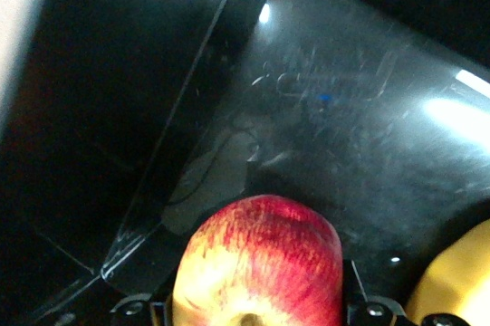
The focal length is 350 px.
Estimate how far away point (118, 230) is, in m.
0.210
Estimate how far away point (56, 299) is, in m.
0.188
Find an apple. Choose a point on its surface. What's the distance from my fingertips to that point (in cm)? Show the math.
Where the fingertips would meet: pixel (265, 288), depth ≈ 16.4 cm
Apple: pixel (259, 279), depth ≈ 12.0 cm
Ahead = object depth − fingertip depth = 12.0 − 16.4 = -4.4 cm
Right of the fingertips ≈ 0.1 cm
Down from the fingertips ≈ -2.0 cm
Straight-line distance = √(ahead² + right² + down²) = √((-4.4)² + 0.1² + (-2.0)²) = 4.8 cm
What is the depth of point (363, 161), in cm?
18.6
